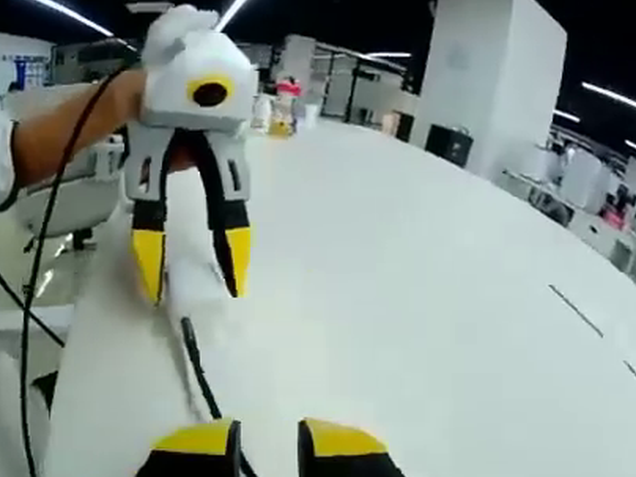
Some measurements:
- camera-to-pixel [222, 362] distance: 0.187 m.
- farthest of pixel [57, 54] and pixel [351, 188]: Pixel [57, 54].
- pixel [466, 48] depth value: 2.648 m.
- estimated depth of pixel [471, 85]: 2.686 m.
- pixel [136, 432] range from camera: 0.128 m.
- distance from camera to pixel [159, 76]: 0.170 m.
